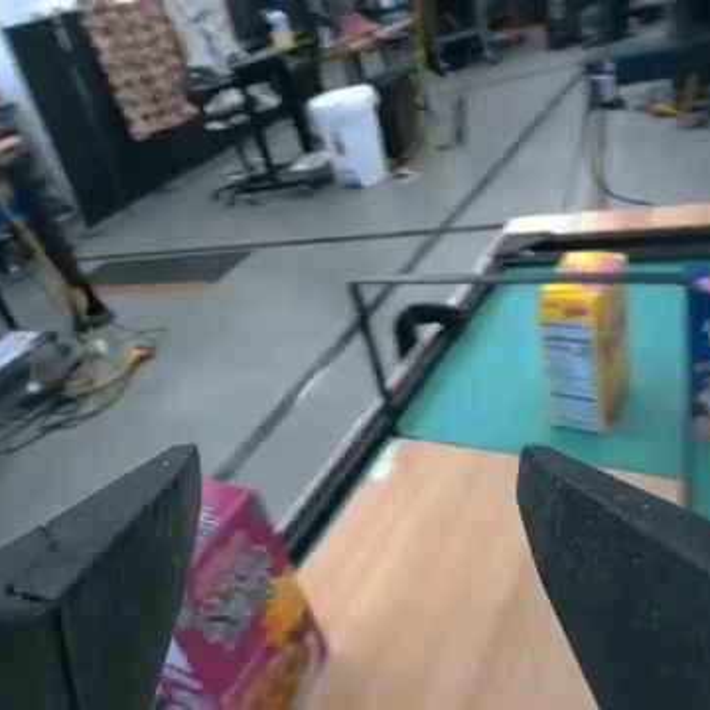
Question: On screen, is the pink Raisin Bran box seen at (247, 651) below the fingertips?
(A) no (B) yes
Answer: B

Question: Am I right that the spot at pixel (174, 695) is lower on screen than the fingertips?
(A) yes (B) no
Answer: A

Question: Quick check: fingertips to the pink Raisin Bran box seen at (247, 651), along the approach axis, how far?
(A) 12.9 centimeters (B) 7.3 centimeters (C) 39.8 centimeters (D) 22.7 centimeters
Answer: A

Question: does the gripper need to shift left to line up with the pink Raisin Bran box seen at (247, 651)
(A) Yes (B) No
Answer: A

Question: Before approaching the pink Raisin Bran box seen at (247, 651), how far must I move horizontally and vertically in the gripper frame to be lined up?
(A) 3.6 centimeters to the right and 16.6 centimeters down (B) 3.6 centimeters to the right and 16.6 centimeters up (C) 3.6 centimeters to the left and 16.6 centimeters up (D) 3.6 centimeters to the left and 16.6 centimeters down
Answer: D

